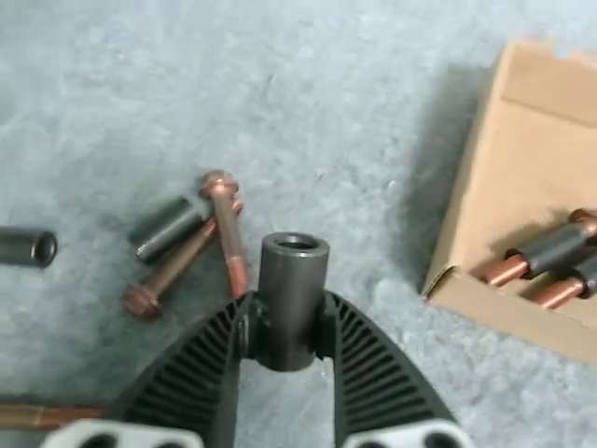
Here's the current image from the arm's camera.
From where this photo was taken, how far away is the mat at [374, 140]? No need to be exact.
25 centimetres
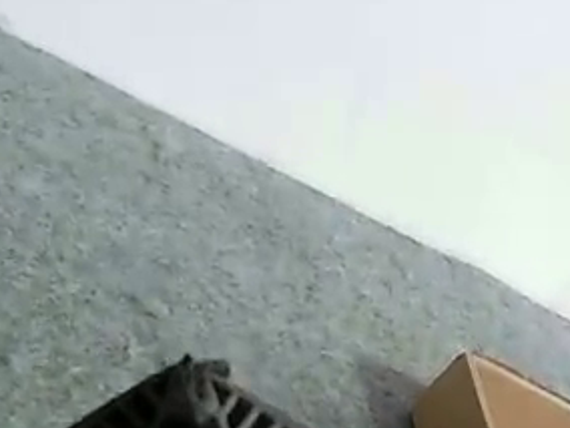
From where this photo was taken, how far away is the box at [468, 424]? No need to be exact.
37 centimetres
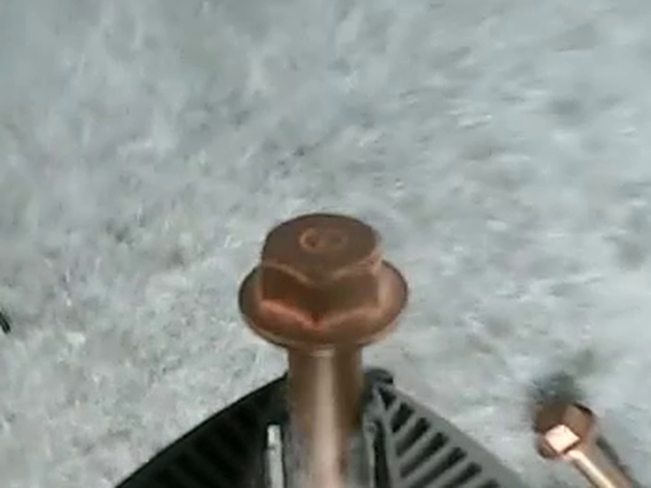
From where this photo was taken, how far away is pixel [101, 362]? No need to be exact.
24 centimetres
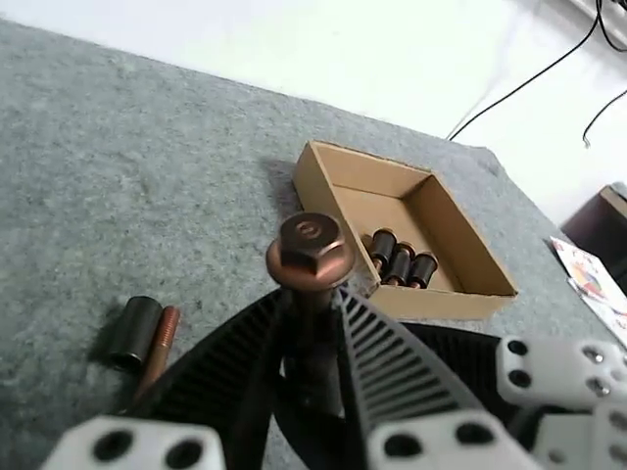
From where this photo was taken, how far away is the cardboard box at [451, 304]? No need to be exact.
33 centimetres
